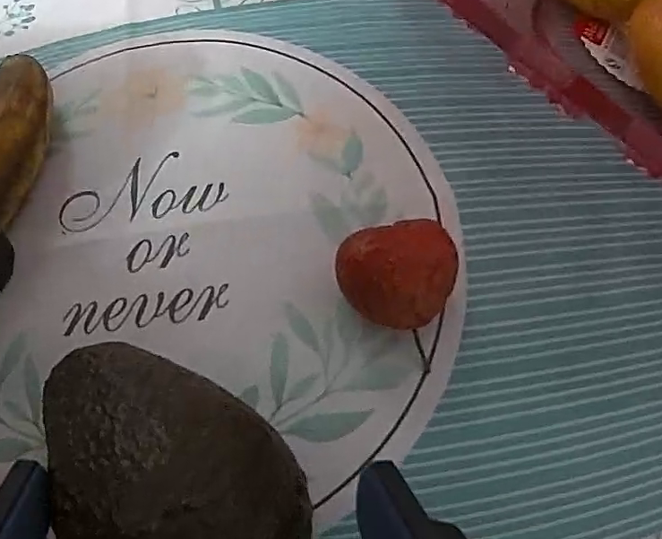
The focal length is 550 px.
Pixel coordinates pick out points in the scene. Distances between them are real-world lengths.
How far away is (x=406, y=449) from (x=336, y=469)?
0.020 m

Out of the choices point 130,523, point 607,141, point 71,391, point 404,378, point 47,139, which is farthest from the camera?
point 607,141

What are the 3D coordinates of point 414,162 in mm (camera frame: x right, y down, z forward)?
(29, -36, 185)

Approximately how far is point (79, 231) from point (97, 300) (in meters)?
0.027

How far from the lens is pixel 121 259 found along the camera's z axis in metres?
0.164

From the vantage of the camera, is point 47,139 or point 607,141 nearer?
point 47,139

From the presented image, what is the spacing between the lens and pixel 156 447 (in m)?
0.087

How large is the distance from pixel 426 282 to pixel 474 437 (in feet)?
0.154

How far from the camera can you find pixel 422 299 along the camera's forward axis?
0.140 m

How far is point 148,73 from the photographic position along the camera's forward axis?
19.9 centimetres

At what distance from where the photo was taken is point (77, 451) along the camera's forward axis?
91mm

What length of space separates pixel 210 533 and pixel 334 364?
0.265 feet

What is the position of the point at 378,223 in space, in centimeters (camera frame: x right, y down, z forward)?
(1.5, -1.4, 17.4)

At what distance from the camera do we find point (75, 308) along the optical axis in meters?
0.157

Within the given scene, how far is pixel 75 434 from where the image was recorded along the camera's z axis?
94 millimetres

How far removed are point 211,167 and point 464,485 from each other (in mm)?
128

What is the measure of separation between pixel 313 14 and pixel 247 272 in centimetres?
12.2

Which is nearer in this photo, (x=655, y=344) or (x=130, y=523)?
(x=130, y=523)

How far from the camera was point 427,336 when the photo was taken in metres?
0.159

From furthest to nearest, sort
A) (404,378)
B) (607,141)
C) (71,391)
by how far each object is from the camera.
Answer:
(607,141) > (404,378) > (71,391)

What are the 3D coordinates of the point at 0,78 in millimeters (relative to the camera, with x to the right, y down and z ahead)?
(-117, -75, 168)

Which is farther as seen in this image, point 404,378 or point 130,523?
point 404,378

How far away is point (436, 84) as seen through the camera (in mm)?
201
